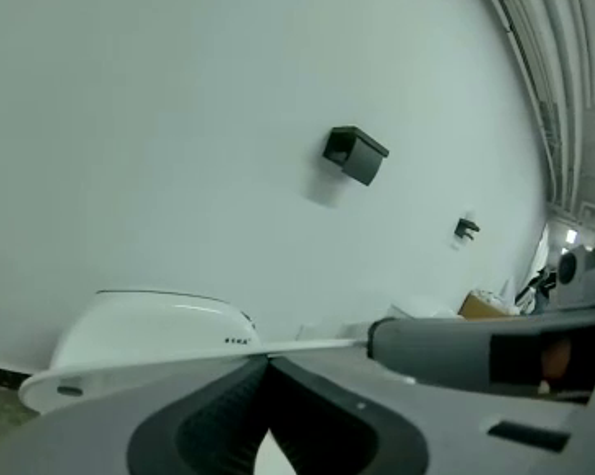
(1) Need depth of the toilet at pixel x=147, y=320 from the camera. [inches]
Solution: 13.6 inches.
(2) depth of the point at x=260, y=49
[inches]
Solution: 21.6 inches.
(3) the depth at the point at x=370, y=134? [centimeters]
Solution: 81.7 centimeters.
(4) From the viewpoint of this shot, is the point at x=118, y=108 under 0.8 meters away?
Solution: Yep.
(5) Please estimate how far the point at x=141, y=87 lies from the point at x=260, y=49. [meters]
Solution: 0.317 meters.
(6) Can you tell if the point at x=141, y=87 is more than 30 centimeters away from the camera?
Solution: Yep.
